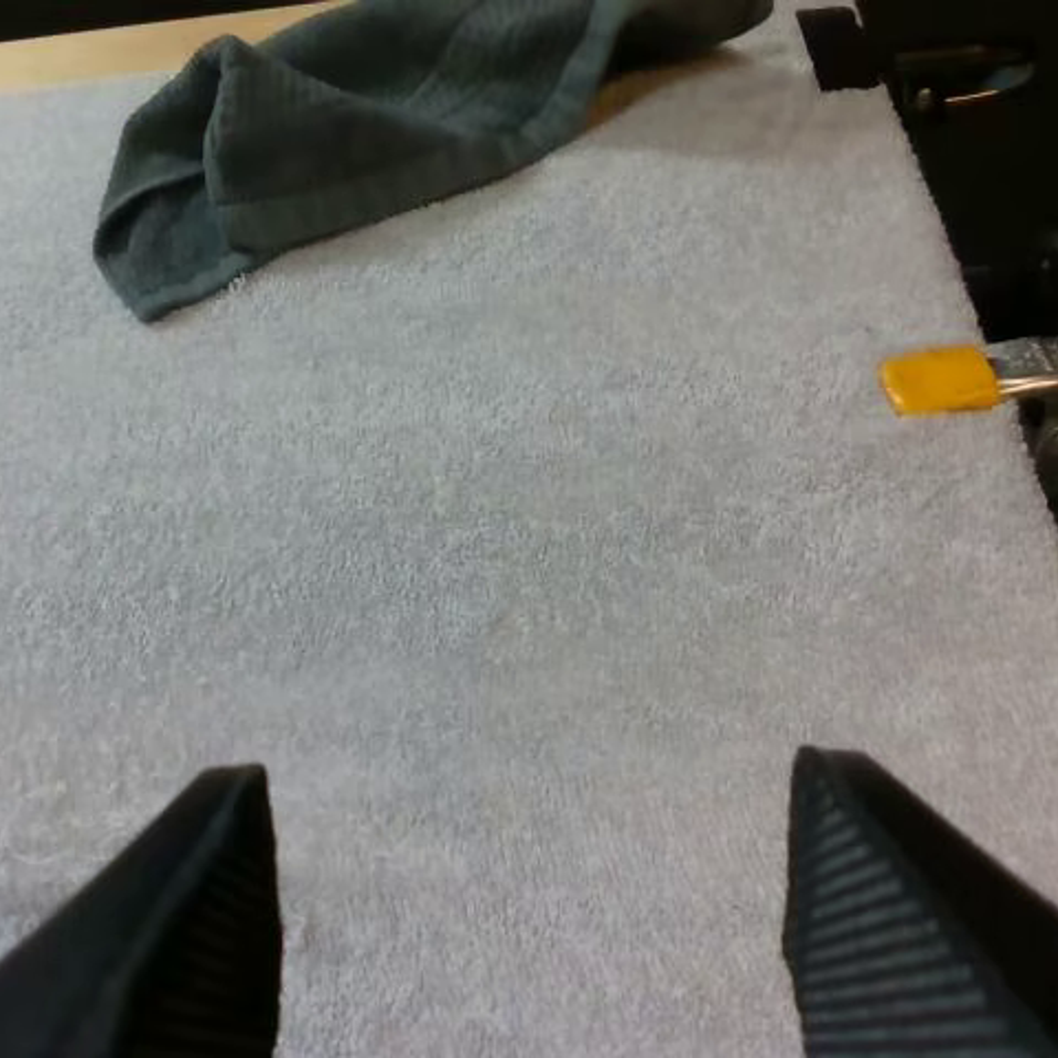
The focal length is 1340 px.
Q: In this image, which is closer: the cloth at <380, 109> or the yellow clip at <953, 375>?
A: the yellow clip
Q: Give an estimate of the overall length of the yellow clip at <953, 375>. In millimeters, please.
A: 36mm
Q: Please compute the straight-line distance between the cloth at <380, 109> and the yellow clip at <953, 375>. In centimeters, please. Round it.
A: 25cm
